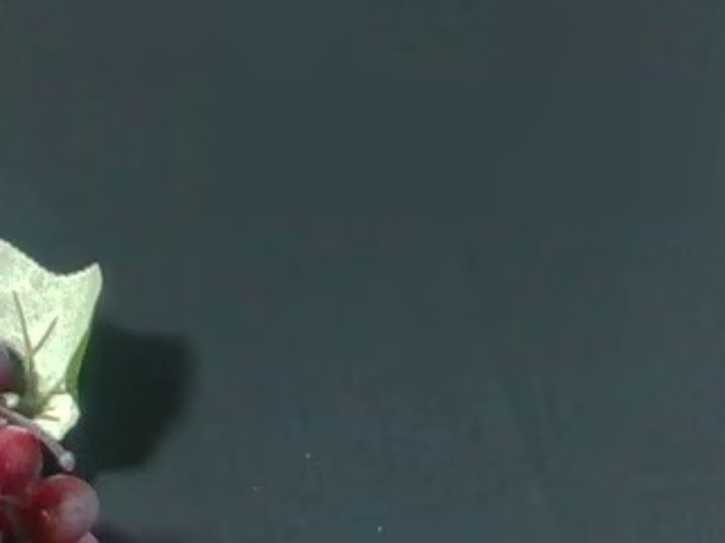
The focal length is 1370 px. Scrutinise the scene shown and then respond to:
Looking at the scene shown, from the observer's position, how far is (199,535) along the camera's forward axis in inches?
16.86

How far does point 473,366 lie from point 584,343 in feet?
0.130

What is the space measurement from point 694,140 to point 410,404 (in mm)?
169

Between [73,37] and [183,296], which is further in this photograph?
[73,37]

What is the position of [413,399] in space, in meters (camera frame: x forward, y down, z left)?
(0.461, 0.043, -0.017)

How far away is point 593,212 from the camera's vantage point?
0.516m

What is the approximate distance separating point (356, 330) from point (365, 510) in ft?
0.245

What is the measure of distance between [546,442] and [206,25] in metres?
0.258

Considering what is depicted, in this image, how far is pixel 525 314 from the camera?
48.4cm

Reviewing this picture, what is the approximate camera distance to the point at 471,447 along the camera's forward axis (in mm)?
447

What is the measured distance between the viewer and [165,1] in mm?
613

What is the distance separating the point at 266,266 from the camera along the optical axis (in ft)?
1.655

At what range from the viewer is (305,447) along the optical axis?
449mm

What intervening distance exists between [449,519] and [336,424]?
0.171 ft

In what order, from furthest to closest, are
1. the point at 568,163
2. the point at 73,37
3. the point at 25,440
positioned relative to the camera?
the point at 73,37
the point at 568,163
the point at 25,440

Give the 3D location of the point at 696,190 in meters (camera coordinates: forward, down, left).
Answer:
(0.521, -0.030, -0.126)

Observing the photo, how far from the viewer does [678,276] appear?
1.617 ft

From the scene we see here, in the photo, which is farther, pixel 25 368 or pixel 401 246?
pixel 401 246

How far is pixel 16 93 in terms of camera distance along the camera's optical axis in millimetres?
575

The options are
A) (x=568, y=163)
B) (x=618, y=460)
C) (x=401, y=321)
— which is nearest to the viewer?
(x=618, y=460)

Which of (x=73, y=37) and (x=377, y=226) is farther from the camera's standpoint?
(x=73, y=37)

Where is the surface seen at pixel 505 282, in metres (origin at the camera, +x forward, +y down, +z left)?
(0.494, 0.004, -0.052)

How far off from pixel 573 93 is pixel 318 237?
127 millimetres
